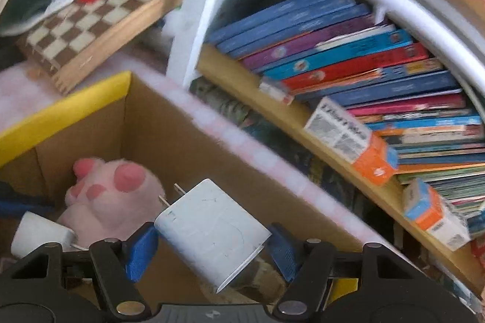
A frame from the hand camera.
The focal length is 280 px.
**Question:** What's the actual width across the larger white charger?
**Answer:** Approximately 0.049 m.

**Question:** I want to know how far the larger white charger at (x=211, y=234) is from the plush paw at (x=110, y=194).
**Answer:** Approximately 0.089 m.

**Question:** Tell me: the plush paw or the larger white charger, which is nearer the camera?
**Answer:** The larger white charger.

